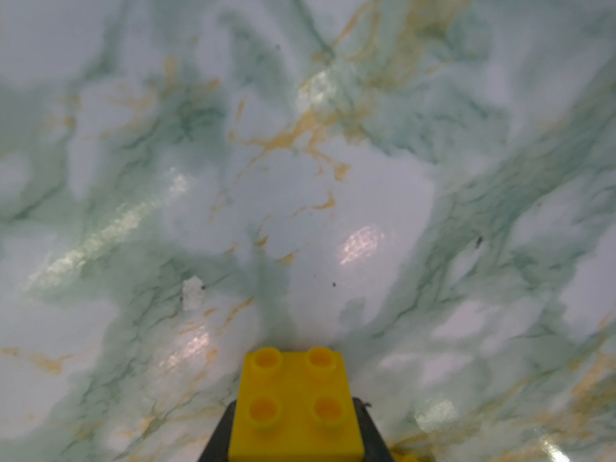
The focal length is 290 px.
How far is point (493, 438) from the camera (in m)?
0.123
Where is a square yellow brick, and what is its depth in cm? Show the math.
Location: (297, 452)
Endpoints: (232, 433), (359, 433)
Span in pixels = 359 − 232 = 127 px
True span ≈ 3.0 cm
Depth = focal length × true span ÷ span in pixels = 290 × 3.0 ÷ 127 = 6.9 cm
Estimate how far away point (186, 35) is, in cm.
6.2
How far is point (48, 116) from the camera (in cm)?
6.4
